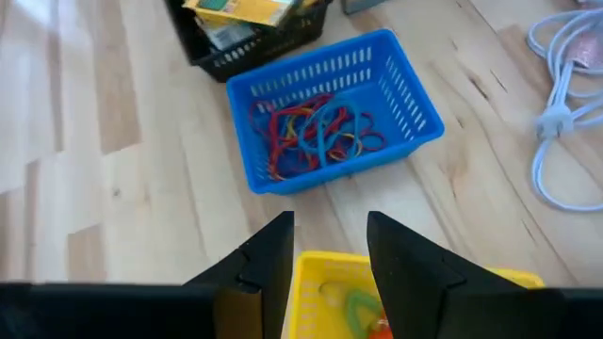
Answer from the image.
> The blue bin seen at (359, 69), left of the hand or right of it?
right
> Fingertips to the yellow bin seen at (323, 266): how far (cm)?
12.0
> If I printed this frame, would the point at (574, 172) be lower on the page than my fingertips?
no
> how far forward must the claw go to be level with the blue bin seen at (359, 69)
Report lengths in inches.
8.5
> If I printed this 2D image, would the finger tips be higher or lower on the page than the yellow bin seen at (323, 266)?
higher
